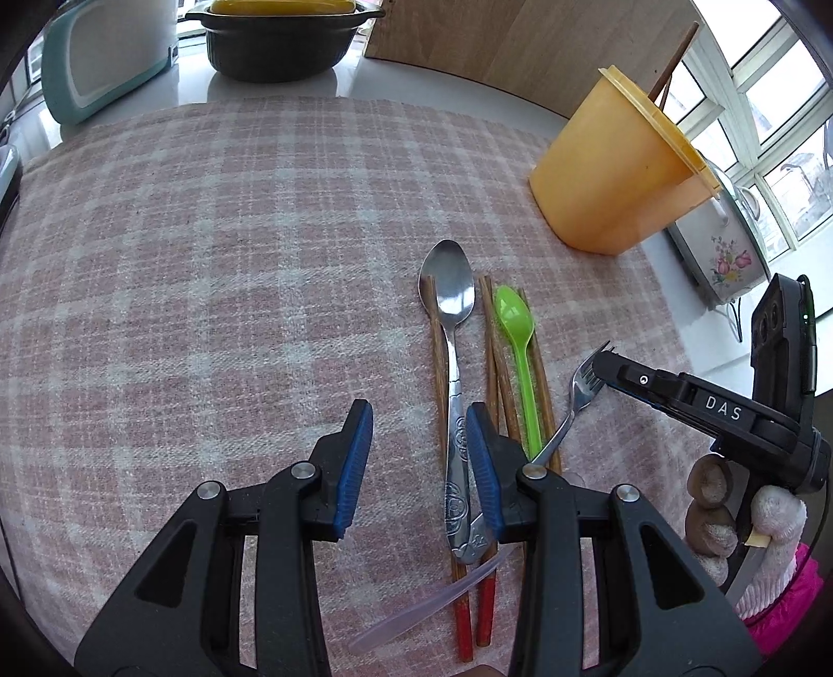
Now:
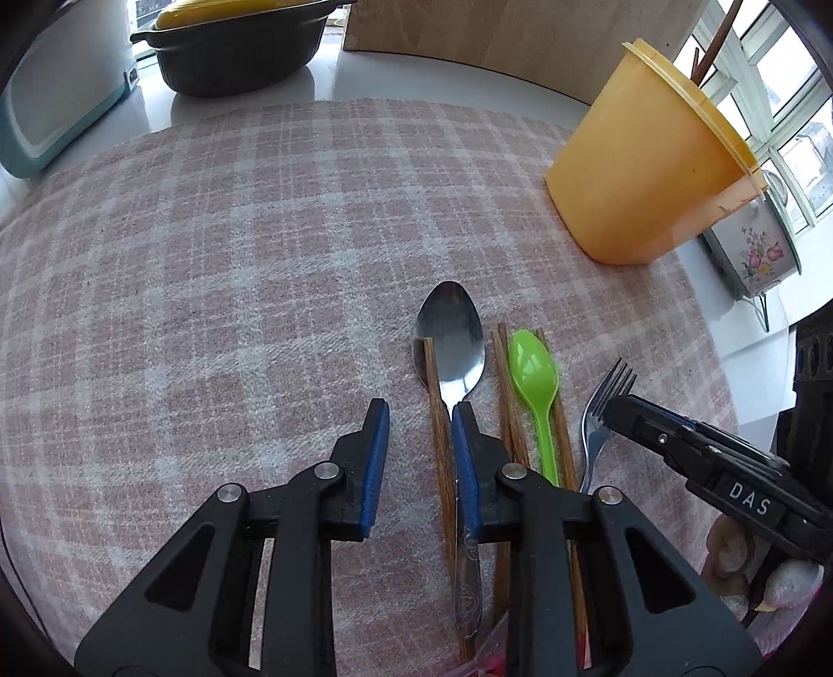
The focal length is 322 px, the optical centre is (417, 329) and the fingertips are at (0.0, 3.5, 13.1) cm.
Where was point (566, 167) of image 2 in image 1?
[546, 168]
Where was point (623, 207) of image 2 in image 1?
[590, 200]
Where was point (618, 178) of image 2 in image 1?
[587, 178]
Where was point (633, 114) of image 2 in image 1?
[600, 127]
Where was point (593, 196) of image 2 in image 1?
[568, 193]
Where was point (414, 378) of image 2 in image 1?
[419, 305]
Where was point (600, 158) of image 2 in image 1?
[573, 161]
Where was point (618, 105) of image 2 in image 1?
[591, 120]
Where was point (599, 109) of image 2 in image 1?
[576, 123]
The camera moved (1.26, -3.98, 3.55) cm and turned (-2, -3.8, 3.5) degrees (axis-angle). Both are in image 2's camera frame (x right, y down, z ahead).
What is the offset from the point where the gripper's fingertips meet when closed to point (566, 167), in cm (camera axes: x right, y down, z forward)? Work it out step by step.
Match in image 1: (546, 168)
Lens distortion: too large to triangulate
Depth by eye ≈ 19.1 cm
Right of the camera ≈ 10.6 cm
Down from the camera ≈ -11.6 cm
Offset = (right, down, depth) − fingertips = (10.6, -11.6, 19.1) − (0.0, 3.5, 13.1) = (10.6, -15.1, 6.0) cm
If I closed now, would that point be between the fingertips? no
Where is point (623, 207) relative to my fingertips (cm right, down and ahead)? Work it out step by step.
Match in image 1: (590, 200)
Lens distortion: too large to triangulate
Depth by eye ≈ 15.7 cm
Right of the camera ≈ 12.6 cm
Down from the camera ≈ -7.5 cm
Offset = (right, down, depth) − fingertips = (12.6, -7.5, 15.7) − (0.0, 3.5, 13.1) = (12.6, -11.0, 2.6) cm
If I closed now, would that point be between the fingertips? no
